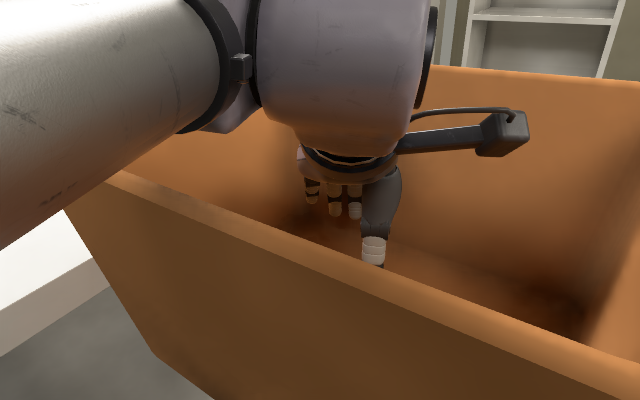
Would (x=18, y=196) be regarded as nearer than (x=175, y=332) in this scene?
Yes

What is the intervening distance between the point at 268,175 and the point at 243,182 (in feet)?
0.121

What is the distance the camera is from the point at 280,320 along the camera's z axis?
169 mm

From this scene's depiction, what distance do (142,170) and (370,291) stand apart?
259 mm

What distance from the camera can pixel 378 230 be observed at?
310mm

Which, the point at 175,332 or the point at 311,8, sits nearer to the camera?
the point at 311,8

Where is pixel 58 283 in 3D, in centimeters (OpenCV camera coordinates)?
(-28.4, 9.1, 44.5)

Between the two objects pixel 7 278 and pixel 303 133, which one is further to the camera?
pixel 7 278

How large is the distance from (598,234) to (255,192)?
1.013 ft

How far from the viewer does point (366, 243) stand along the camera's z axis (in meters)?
0.316

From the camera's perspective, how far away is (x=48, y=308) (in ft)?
1.454

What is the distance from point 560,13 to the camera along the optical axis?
1.832 meters

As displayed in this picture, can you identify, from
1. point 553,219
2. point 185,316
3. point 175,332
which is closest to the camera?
point 185,316

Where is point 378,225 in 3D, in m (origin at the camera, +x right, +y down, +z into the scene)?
(0.044, 0.019, 0.308)

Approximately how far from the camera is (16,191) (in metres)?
0.070

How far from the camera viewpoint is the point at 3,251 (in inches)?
19.16

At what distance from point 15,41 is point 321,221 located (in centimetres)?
42.3

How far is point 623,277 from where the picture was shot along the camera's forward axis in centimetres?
25.1

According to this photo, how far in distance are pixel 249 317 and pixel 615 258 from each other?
0.271 meters

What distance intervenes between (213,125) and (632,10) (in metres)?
3.087

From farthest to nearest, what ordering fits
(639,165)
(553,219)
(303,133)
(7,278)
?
(7,278) > (553,219) > (639,165) > (303,133)

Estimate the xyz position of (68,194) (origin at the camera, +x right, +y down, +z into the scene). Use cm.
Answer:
(-5.3, -0.1, 8.7)

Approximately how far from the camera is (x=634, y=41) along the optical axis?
2.444m
